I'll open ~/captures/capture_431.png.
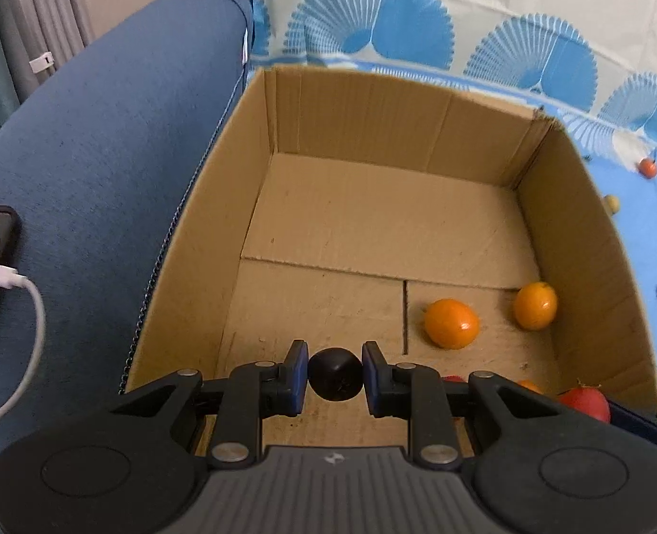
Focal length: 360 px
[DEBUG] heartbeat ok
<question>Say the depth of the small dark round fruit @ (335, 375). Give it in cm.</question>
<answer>13.2 centimeters</answer>
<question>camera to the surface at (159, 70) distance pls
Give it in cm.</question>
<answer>26.6 centimeters</answer>
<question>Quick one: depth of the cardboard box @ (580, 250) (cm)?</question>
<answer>23.1 centimeters</answer>
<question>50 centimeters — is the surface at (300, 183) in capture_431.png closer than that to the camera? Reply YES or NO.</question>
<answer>YES</answer>
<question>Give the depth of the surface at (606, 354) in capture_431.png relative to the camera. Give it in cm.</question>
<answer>18.3 centimeters</answer>
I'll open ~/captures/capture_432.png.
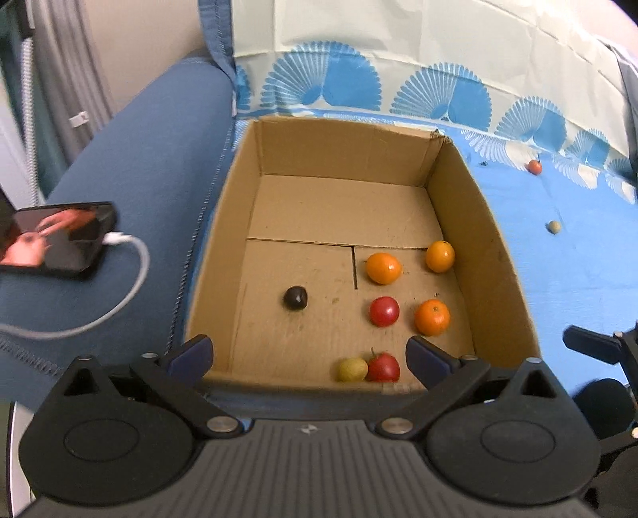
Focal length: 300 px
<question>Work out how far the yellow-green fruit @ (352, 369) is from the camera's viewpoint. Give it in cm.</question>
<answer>25.8 centimeters</answer>
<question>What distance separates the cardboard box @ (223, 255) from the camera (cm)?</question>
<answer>27.4 centimeters</answer>
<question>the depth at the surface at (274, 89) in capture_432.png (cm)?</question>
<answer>53.9 centimeters</answer>
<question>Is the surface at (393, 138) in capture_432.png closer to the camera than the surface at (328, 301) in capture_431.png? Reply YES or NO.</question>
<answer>NO</answer>
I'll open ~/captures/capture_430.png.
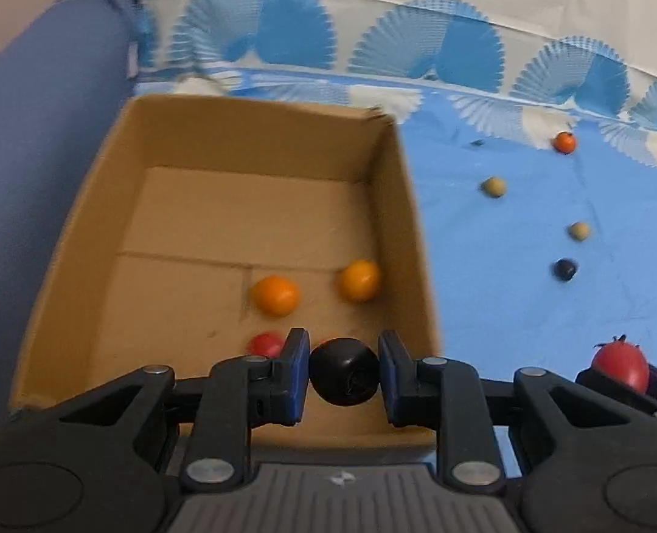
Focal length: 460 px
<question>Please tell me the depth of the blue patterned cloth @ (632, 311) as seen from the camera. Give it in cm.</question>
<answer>47.8 centimeters</answer>
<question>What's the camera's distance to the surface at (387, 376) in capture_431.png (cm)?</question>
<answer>10.6 centimeters</answer>
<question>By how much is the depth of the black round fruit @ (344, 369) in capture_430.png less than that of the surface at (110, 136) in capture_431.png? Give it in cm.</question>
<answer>8.0 centimeters</answer>
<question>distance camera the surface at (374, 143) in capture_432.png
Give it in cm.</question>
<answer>38.6 centimeters</answer>
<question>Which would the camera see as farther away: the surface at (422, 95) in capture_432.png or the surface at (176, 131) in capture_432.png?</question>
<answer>The surface at (422, 95) in capture_432.png</answer>
